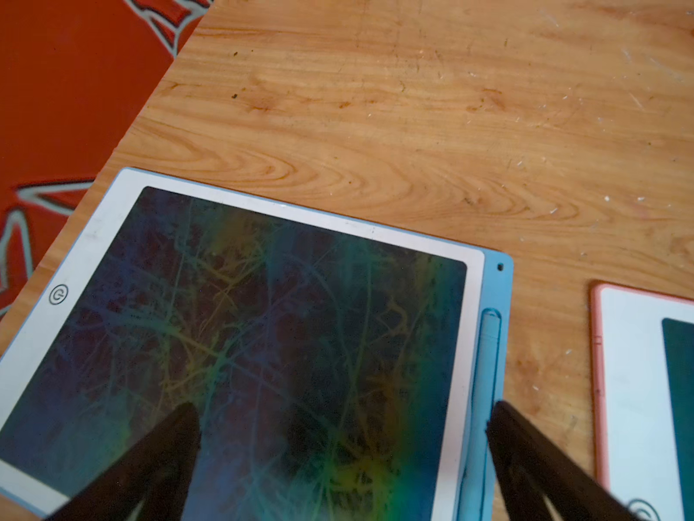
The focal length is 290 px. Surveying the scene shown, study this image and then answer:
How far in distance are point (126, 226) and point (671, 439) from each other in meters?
0.324

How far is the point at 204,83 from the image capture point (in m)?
0.256

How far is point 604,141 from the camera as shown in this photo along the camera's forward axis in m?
0.195

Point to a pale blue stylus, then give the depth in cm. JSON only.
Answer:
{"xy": [489, 343], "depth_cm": 15.5}

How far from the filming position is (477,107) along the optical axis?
0.215m

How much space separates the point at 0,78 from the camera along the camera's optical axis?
20.6 cm

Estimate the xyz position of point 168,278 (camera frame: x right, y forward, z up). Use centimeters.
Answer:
(-11.5, 18.5, -1.1)

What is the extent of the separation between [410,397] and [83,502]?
126mm

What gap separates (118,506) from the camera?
6.5cm

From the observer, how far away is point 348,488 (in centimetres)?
13.9

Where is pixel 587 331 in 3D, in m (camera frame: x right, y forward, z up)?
(0.126, 0.157, -0.035)

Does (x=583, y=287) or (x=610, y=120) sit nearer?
(x=583, y=287)

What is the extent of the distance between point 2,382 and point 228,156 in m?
0.191

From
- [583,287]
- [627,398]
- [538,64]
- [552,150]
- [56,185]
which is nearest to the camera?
[627,398]

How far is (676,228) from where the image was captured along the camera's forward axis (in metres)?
0.170

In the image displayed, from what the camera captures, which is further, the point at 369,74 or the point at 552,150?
the point at 369,74

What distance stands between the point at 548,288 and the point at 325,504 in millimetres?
155

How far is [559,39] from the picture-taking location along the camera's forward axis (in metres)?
0.232
